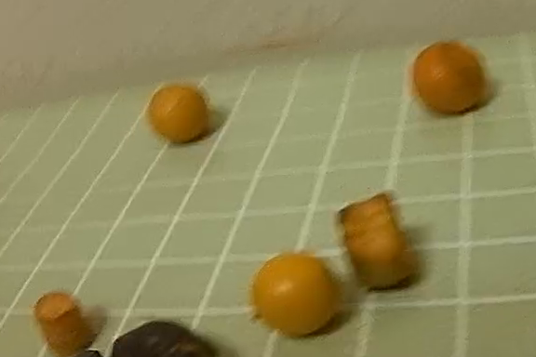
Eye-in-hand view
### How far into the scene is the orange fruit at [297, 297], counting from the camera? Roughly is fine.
around 0.26 m

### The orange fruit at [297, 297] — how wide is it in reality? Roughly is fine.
around 0.03 m

